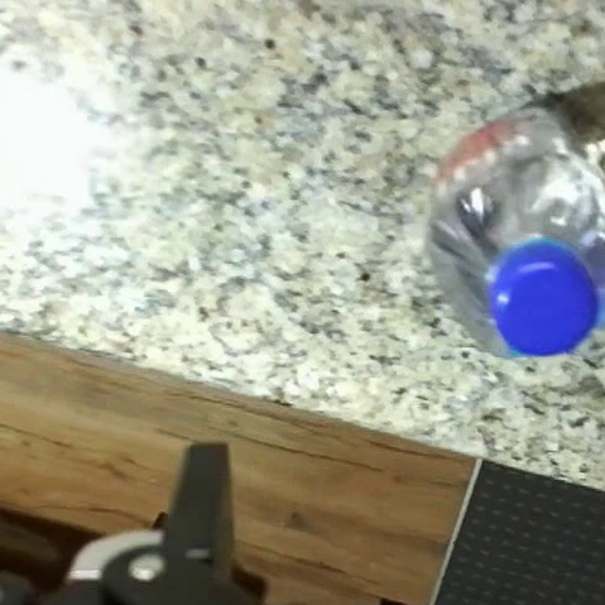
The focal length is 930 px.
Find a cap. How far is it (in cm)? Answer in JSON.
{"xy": [542, 291], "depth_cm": 26.1}
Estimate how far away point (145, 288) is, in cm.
47.5
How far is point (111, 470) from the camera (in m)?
1.568
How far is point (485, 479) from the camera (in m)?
1.444
